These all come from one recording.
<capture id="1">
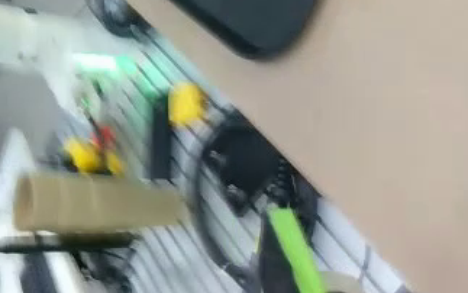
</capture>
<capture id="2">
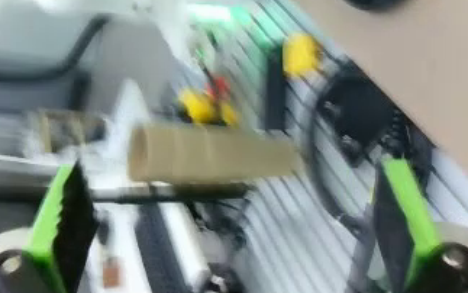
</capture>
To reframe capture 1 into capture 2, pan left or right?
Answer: Left.
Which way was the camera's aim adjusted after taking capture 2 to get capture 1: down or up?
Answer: Up.
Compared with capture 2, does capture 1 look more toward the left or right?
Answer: Right.
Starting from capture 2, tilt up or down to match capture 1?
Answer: Up.
